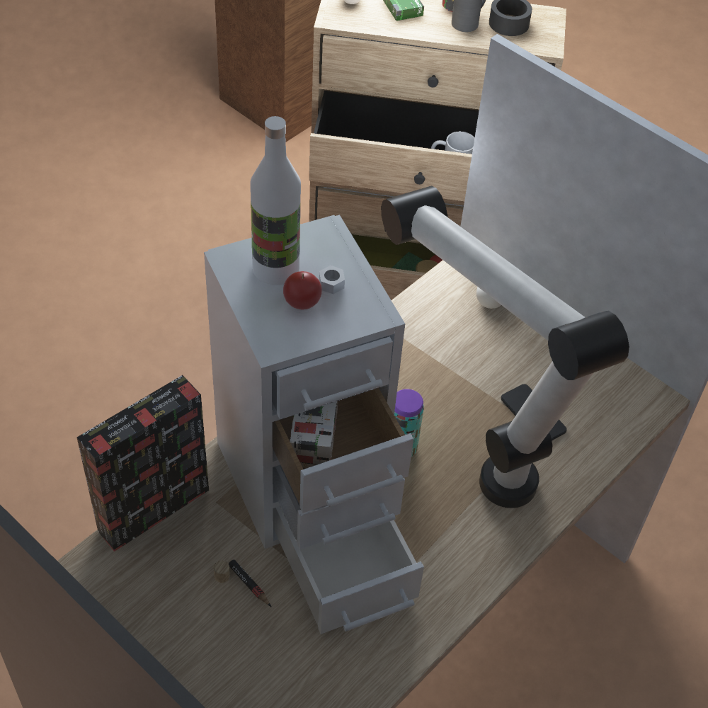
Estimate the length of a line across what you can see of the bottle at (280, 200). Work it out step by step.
Real size: about 7.4 cm
Edge pixels: (250, 200), (300, 200)
Size in the image = 300 - 250 = 50 px
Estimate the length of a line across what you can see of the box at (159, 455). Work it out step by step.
Real size: about 23.0 cm
Edge pixels: (90, 497), (203, 430)
Size in the image = sqrt((203 - 90)^2 + (497 - 430)^2) = 131 px
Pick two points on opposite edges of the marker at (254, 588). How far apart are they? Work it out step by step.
Real size: about 11.3 cm
Edge pixels: (230, 561), (270, 606)
Size in the image = sqrt((270 - 230)^2 + (606 - 561)^2) = 60 px
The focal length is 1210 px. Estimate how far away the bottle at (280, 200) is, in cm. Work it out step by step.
Distance = focal length * real size / size in the image = 1210 * 7.4 / 50 = 179.1 cm
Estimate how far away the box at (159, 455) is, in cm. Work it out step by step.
Distance = focal length * real size / size in the image = 1210 * 23.0 / 131 = 212.4 cm
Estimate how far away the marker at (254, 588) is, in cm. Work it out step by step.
Distance = focal length * real size / size in the image = 1210 * 11.3 / 60 = 227.9 cm
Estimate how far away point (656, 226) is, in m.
2.31
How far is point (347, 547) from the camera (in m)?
2.24
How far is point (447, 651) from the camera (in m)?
2.15
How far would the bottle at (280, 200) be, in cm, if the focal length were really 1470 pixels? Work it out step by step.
Distance = focal length * real size / size in the image = 1470 * 7.4 / 50 = 217.6 cm
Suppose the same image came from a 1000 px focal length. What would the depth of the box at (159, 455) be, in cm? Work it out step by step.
Distance = focal length * real size / size in the image = 1000 * 23.0 / 131 = 175.6 cm
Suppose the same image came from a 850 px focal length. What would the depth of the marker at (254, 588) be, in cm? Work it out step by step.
Distance = focal length * real size / size in the image = 850 * 11.3 / 60 = 160.1 cm
